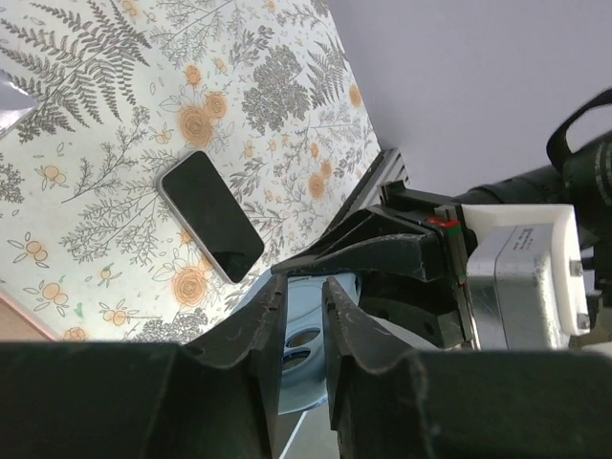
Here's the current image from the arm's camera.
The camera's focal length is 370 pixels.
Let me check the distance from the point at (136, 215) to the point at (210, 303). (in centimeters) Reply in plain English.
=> The distance is about 12.5cm.
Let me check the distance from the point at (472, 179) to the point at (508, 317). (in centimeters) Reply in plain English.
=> The distance is about 73.2cm.
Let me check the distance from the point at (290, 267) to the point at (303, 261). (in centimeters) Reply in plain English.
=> The distance is about 1.0cm.
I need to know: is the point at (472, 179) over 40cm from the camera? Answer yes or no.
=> yes
